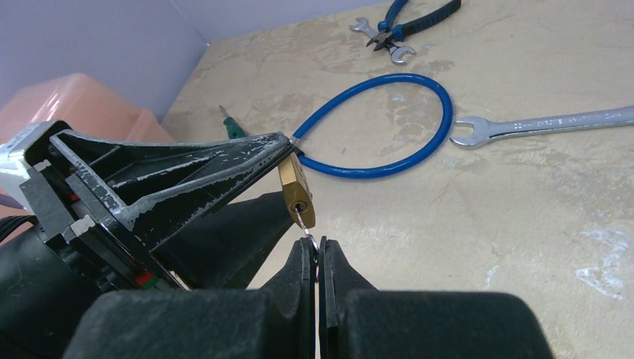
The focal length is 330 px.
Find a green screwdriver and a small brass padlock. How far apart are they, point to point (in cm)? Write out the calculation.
Green screwdriver: pixel (234, 130), depth ≈ 54.0 cm
Small brass padlock: pixel (297, 196), depth ≈ 15.6 cm
Offset in the image plane ≈ 16.5 cm
Depth offset = 54.0 − 15.6 = 38.4 cm
Straight-line distance = √(offset in the image plane² + depth offset²) = √(16.5² + 38.4²) = 41.8 cm
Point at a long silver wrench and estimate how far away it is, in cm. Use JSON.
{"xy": [490, 131], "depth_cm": 36.5}
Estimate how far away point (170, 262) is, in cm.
16.8
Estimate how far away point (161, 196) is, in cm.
12.1
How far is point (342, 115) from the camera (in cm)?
48.8
